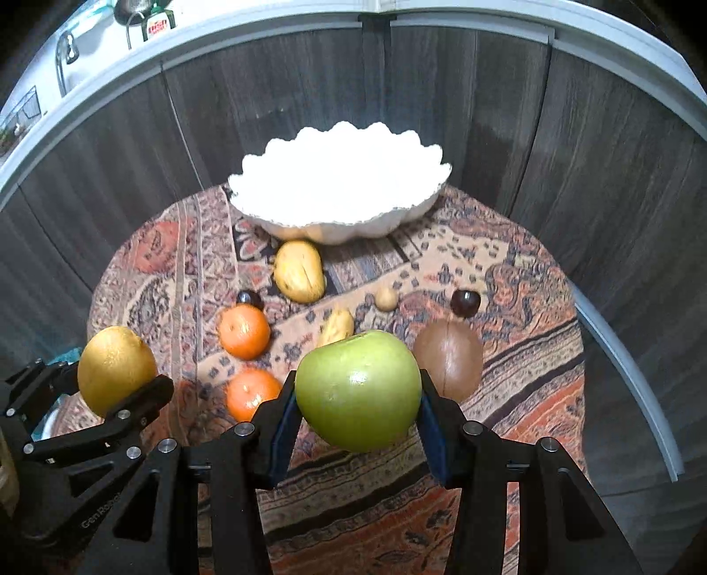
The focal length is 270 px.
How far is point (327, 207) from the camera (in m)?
0.350
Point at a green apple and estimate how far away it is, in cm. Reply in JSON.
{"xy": [358, 389], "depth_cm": 8.2}
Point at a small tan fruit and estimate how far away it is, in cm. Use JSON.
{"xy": [385, 298], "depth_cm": 24.5}
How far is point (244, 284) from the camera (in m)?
0.285
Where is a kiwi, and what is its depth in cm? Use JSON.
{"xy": [449, 359], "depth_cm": 17.7}
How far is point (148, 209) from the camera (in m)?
0.426
